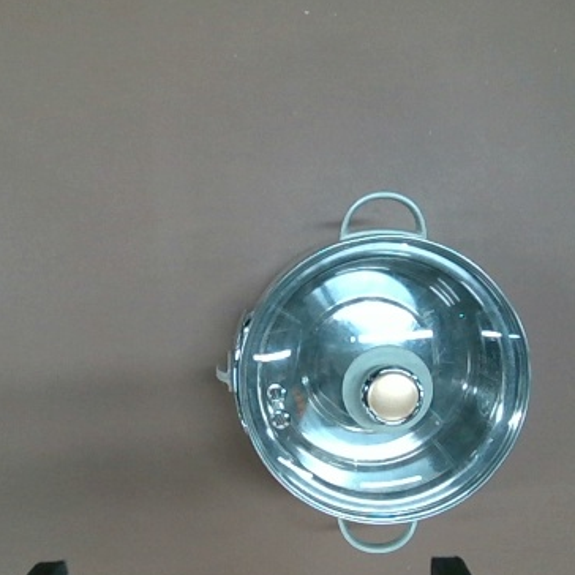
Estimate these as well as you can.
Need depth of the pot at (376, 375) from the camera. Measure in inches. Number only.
18.3
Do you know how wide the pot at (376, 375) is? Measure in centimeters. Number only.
24.2
